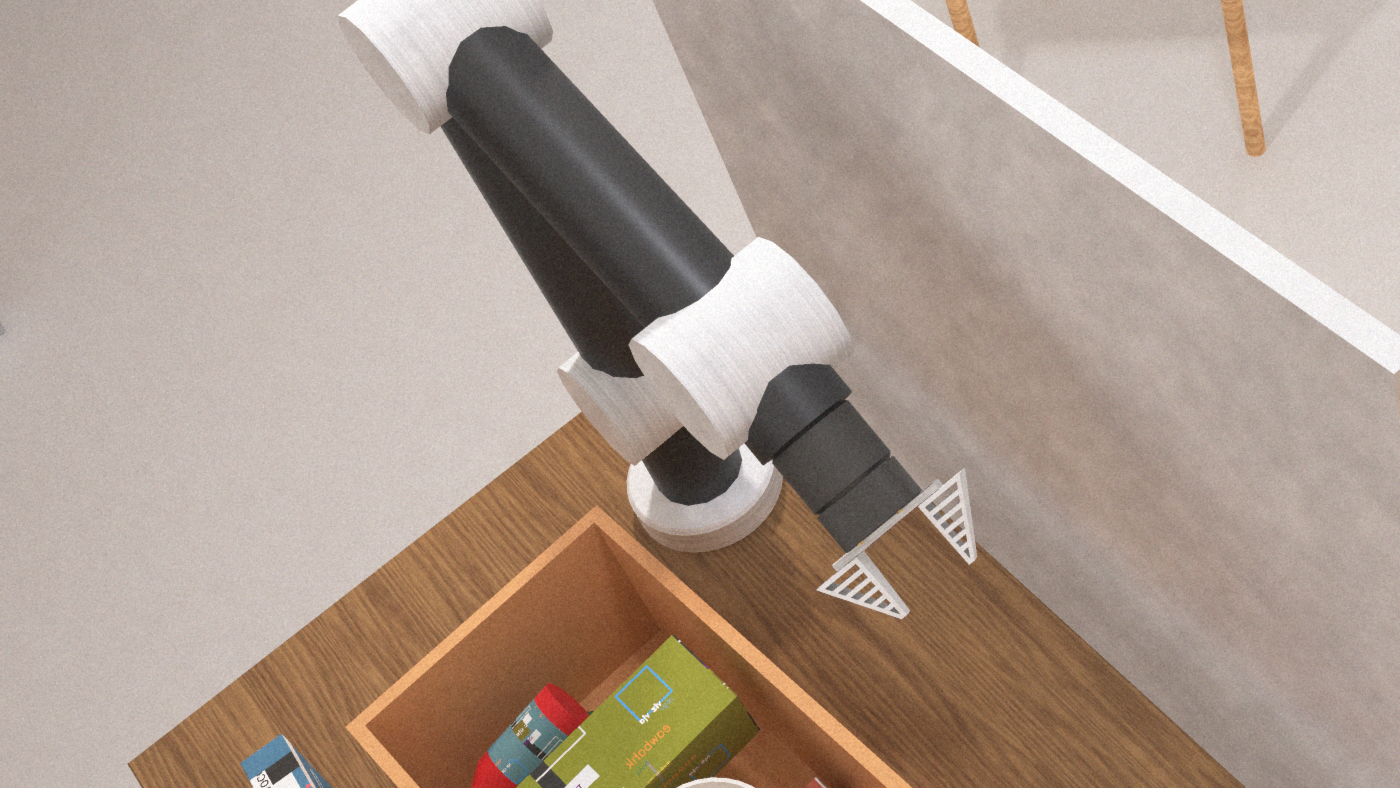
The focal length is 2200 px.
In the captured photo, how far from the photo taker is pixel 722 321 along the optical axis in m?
1.432

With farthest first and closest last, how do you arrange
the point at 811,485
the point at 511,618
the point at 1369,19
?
the point at 1369,19
the point at 511,618
the point at 811,485

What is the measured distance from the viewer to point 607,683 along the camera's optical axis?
1846 mm

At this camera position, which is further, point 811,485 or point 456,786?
point 456,786

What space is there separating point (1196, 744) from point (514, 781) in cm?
52.1

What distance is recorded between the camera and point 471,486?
10.713 ft

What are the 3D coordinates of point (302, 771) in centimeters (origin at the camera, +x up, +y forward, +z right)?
(-28.8, 168.0, -30.4)

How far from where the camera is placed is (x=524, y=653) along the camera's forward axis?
5.787 feet

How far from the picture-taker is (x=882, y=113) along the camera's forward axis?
60.33 inches

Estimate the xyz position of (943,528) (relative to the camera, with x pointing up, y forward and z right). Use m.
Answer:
(-0.088, 1.445, 0.160)

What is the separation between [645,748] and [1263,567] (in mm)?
458

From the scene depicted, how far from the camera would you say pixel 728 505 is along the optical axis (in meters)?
1.878

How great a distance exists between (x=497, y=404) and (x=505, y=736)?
1657 mm

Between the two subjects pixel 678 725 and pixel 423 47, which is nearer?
pixel 423 47

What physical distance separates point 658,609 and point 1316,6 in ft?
6.444

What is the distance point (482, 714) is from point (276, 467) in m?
1.716

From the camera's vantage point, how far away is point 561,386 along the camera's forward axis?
3329mm

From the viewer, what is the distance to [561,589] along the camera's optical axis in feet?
5.750

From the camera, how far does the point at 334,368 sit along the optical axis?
3.501m

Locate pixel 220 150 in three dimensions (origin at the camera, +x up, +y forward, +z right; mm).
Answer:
(434, 3916, -854)

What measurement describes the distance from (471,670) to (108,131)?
101.75 inches

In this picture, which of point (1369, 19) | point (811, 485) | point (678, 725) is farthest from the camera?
point (1369, 19)

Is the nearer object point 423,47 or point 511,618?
point 423,47
